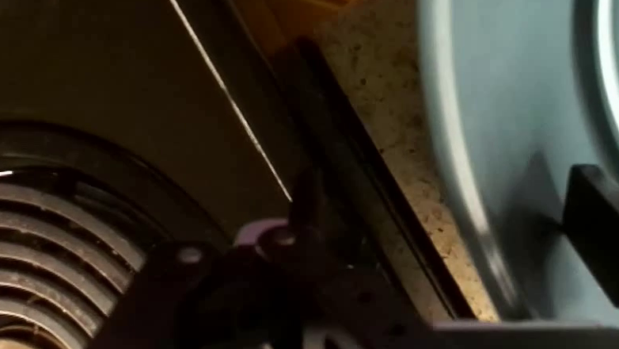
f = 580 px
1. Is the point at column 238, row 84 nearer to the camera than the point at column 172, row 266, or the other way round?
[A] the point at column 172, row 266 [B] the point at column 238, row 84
A
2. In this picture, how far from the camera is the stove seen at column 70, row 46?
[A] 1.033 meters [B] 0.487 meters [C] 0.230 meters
C
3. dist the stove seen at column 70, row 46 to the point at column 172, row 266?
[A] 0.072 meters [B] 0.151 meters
B
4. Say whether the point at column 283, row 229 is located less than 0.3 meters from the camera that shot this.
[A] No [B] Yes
B
